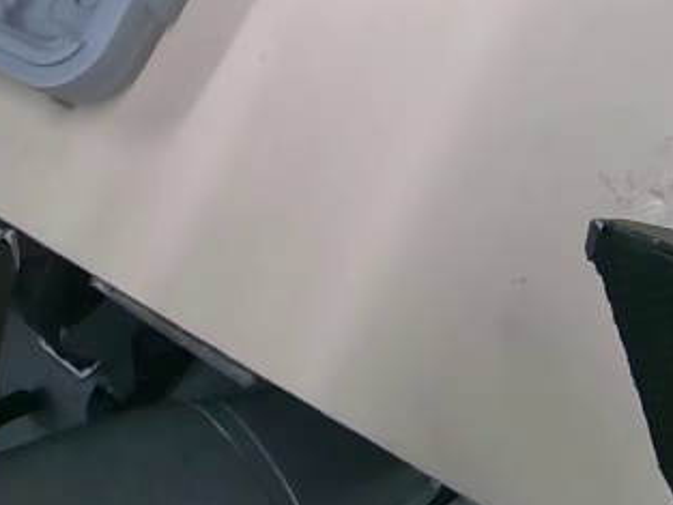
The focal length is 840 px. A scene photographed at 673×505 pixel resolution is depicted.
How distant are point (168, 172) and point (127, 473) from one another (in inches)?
6.02

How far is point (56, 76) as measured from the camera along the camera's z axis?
0.18 m

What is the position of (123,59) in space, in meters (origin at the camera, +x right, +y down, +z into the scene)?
(-0.047, -0.043, 0.183)

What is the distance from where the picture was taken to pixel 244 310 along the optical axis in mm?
184

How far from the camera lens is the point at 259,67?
0.622ft

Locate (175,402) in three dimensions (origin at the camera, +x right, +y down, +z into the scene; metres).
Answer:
(-0.068, 0.063, 0.358)

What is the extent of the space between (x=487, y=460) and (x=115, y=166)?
102 millimetres

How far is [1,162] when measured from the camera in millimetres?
199

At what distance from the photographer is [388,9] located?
18.6 centimetres

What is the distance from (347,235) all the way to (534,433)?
53 mm

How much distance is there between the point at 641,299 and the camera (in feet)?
0.32

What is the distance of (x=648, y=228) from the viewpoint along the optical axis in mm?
104

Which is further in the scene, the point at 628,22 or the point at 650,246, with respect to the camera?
the point at 628,22

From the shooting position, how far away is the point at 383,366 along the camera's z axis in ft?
0.58

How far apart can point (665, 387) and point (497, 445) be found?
82 mm

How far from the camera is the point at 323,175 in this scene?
0.607ft

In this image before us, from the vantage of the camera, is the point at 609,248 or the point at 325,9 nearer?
the point at 609,248

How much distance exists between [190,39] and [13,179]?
55mm

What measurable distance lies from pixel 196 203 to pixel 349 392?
53 mm

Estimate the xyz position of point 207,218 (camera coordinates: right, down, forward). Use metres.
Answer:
(-0.029, -0.008, 0.188)

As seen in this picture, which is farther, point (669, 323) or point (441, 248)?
point (441, 248)
